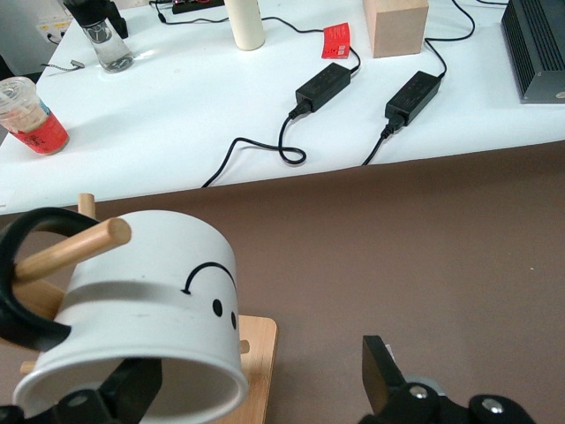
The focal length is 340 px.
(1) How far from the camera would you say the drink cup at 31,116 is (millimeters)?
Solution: 608 mm.
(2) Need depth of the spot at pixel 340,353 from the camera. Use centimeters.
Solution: 40 cm.
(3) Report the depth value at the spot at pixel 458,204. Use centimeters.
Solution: 48 cm.
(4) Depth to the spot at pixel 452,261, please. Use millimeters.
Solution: 436 mm.
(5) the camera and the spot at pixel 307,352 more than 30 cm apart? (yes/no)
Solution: Yes.
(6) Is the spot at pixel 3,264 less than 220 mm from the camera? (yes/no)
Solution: Yes.
